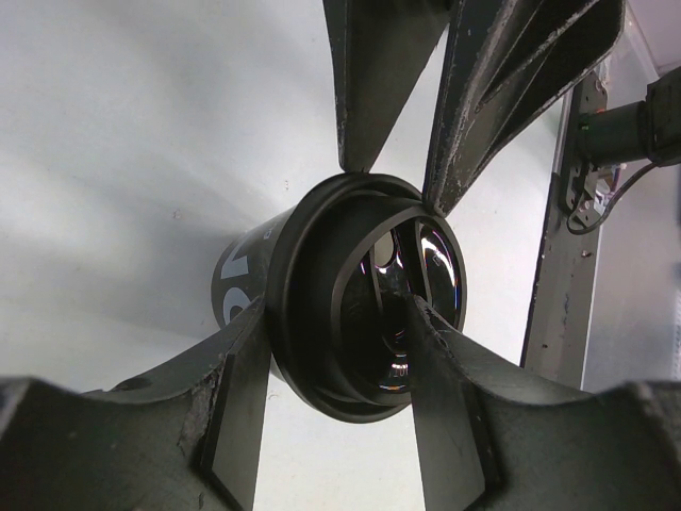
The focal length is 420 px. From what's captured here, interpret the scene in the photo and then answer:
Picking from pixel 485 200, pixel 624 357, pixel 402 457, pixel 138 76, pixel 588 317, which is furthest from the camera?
pixel 624 357

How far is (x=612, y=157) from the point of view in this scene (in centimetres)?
45.4

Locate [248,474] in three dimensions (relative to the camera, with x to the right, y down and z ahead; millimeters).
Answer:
(-24, 53, 102)

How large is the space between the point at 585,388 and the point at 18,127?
1.775 feet

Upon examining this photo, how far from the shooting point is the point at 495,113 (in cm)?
13.5

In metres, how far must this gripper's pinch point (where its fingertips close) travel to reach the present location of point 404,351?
0.028

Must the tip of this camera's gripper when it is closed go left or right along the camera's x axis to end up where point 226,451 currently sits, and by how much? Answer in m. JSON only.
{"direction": "left", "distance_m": 0.022}

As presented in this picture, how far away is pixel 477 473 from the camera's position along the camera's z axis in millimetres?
67

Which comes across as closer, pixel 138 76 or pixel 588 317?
pixel 138 76

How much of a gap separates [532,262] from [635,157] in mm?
170

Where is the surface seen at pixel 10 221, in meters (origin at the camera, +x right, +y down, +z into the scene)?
(-0.134, -0.015, 0.165)

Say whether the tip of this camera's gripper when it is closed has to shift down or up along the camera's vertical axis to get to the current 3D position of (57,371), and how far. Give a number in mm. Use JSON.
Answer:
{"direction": "down", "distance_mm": 29}

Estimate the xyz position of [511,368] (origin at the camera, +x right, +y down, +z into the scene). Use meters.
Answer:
(0.034, 0.022, 0.085)

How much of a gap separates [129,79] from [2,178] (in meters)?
0.070

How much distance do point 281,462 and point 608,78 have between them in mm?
607

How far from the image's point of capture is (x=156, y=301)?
0.197 meters

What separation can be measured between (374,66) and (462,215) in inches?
8.54

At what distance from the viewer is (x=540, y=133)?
432mm

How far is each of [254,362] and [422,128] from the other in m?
0.261

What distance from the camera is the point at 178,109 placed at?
20.8cm

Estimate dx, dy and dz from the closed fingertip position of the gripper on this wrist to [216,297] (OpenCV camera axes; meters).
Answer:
(-0.062, 0.002, 0.057)

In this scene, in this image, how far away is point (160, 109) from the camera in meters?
0.202

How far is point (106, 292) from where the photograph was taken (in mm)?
185

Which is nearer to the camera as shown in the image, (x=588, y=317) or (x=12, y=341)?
(x=12, y=341)

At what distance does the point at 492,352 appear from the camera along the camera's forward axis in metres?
0.095

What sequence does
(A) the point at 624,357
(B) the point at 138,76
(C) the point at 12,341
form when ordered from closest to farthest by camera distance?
1. (C) the point at 12,341
2. (B) the point at 138,76
3. (A) the point at 624,357

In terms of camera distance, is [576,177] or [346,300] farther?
[576,177]
